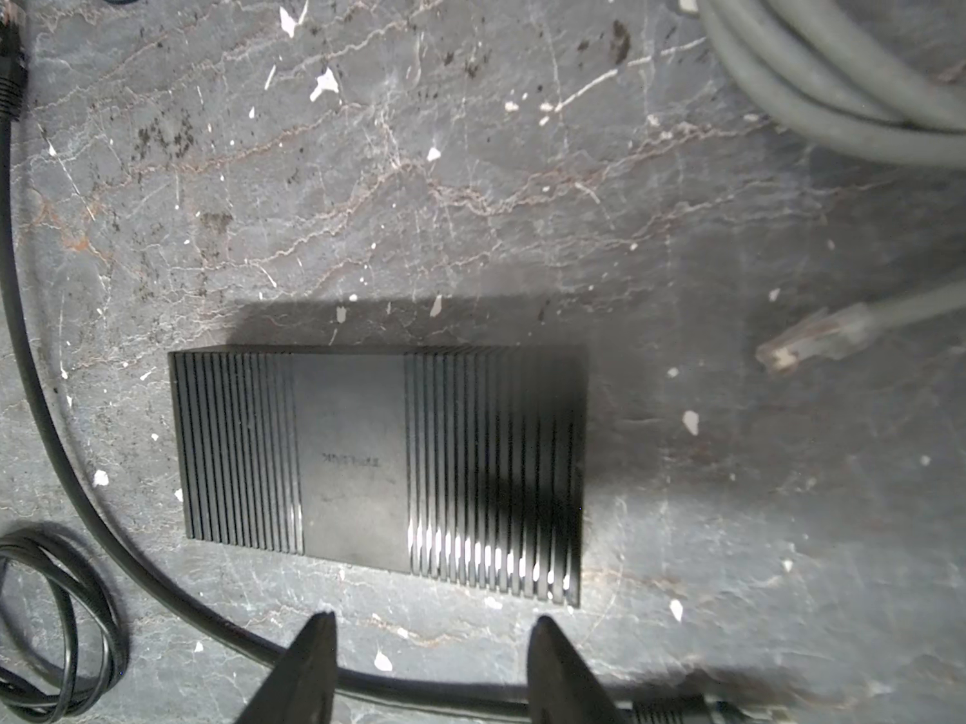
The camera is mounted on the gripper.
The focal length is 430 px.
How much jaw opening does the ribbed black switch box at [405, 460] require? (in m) approx. 0.065 m
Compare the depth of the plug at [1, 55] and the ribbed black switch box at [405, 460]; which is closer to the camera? the ribbed black switch box
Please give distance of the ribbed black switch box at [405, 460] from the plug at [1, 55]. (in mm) approx. 236 mm
